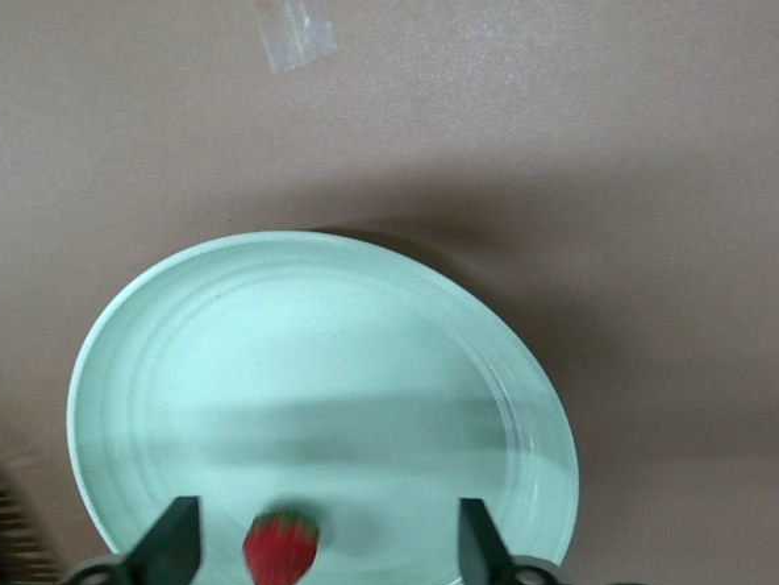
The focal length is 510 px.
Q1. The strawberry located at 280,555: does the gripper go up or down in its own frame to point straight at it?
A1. down

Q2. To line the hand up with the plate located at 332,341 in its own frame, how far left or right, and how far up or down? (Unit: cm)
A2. left by 0.1; up by 5.2

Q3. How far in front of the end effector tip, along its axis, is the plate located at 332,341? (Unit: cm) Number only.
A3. 3.5

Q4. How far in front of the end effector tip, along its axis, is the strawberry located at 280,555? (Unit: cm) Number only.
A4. 4.4

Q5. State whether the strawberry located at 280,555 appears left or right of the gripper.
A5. left

